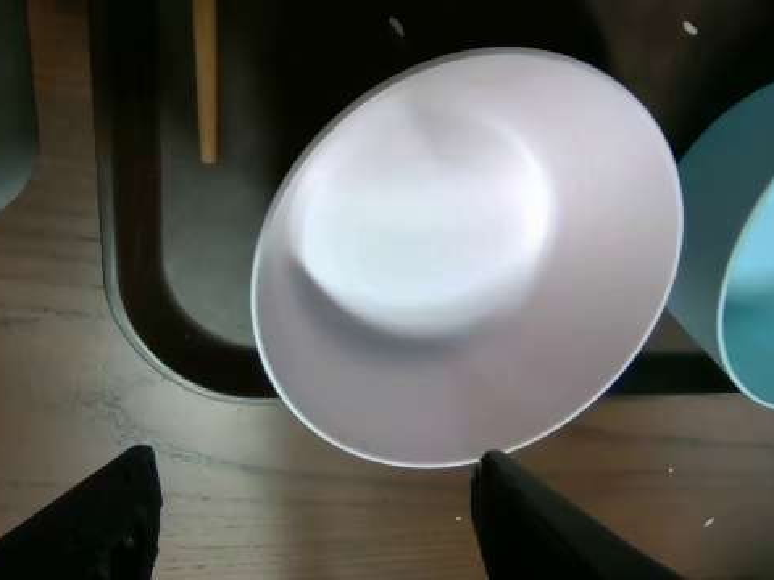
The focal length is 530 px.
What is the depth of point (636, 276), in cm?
15.4
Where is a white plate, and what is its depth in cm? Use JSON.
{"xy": [470, 242], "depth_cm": 18.3}
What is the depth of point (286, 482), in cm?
22.2
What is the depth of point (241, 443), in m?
0.21
